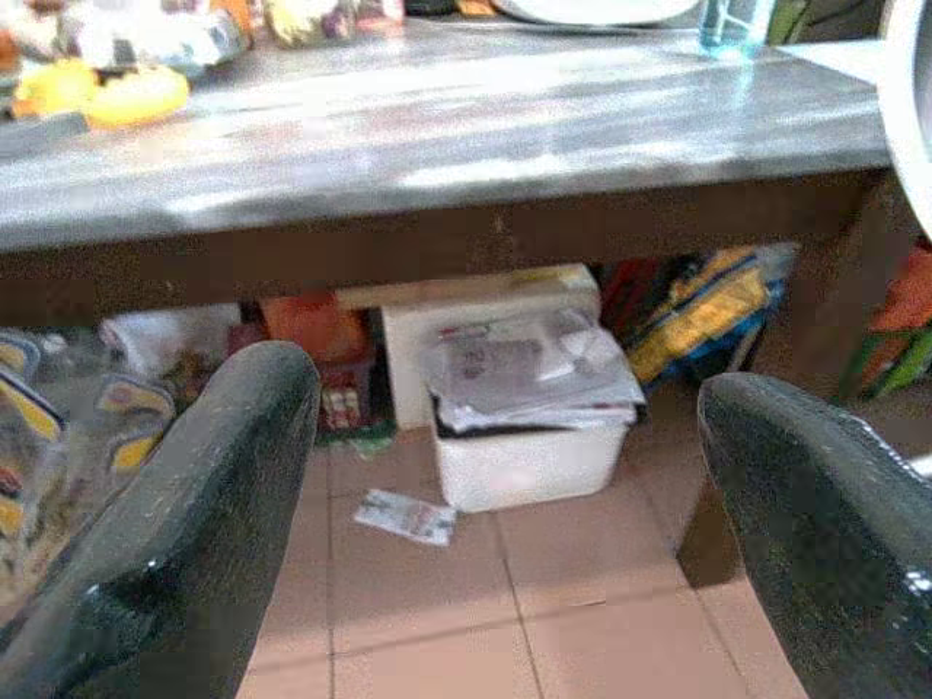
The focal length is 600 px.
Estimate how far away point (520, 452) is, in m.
0.879
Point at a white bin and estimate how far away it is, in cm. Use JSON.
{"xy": [490, 472], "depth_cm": 90.6}
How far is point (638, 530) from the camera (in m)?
0.954
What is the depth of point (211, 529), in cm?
6.3
